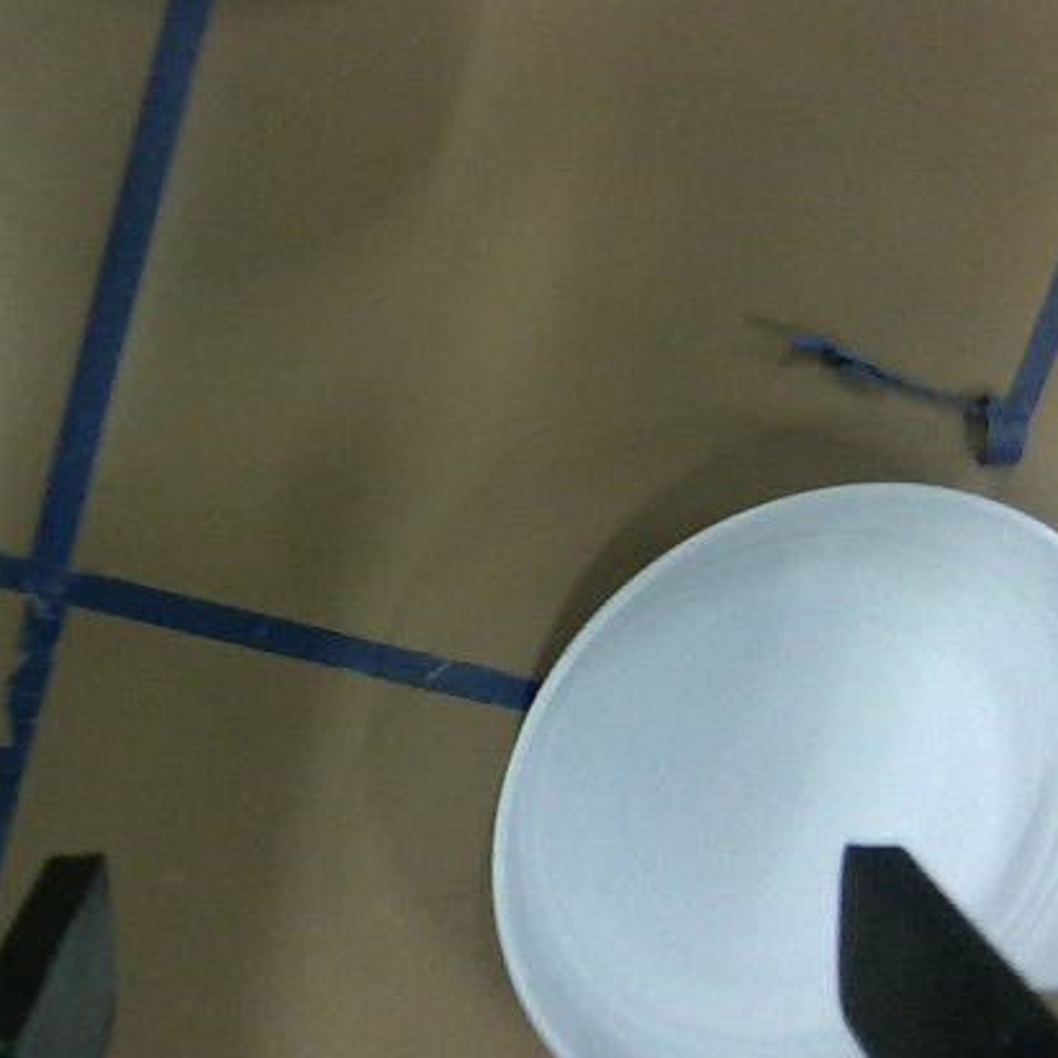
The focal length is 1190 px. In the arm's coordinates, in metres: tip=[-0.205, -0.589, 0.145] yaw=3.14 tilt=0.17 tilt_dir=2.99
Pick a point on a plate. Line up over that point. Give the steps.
Plate: pixel (861, 661)
Where the gripper would land: (328, 587)
Error right in the image: about 0.152 m
Error up in the image: about -0.032 m
Image right, in the arm's axes = (cos(yaw), sin(yaw)) = (cos(3.14), sin(3.14)) = (-1.000, 0.002)
Image up, in the arm's axes = (-sin(yaw), cos(yaw)) = (-0.002, -1.000)
Move = error right * image right + error up * image up = 0.152 * (-1.000, 0.002) + (-0.032) * (-0.002, -1.000) = (-0.152, 0.032) m
Goal = tip + move = (-0.205, -0.589) + (-0.152, 0.032) = (-0.357, -0.557) m
Distance to move = sqrt((-0.152)^2 + 0.032^2) = 0.155 m
Lined up before the move (within 0.02 m)? 0.155 >= 0.02, so no
